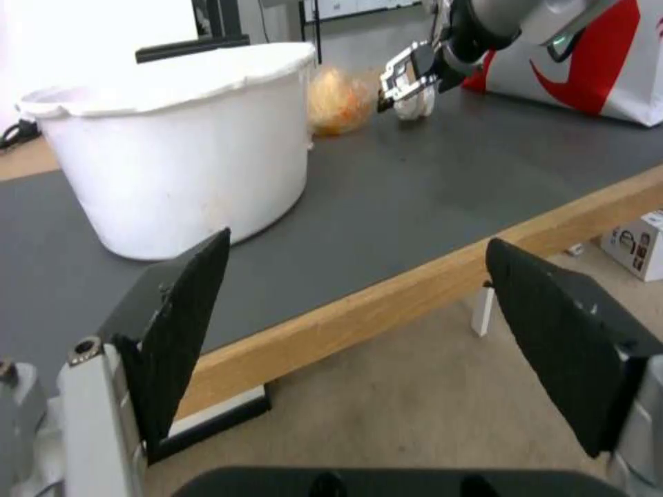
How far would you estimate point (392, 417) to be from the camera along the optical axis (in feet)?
3.24

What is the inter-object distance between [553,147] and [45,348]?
415 mm

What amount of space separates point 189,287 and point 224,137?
117 millimetres

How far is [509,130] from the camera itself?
1.232 feet

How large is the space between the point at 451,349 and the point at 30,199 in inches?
44.84

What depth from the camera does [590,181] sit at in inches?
10.46

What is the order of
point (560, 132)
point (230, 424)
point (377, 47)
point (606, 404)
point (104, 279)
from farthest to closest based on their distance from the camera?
point (377, 47), point (230, 424), point (560, 132), point (104, 279), point (606, 404)

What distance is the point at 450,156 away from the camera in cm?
33.5

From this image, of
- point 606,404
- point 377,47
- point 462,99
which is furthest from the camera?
point 377,47

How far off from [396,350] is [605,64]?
933mm

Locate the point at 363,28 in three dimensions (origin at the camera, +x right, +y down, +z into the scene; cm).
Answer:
(31.4, -158.7, 321.6)

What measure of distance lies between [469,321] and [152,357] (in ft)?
4.34

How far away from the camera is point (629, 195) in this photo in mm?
248

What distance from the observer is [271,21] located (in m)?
2.77

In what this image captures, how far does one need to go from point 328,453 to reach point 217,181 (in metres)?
0.86

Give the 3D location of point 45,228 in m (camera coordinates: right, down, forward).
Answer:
(-0.246, -0.014, 0.286)

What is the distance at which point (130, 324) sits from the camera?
8.0cm

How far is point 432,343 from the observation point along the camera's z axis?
3.938 ft

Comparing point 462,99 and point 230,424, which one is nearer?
point 462,99

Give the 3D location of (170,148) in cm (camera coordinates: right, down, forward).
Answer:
(-8.9, -4.2, 18.6)

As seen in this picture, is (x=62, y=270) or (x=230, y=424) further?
(x=230, y=424)

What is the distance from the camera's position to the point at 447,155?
13.22 inches

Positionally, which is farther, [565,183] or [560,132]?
[560,132]
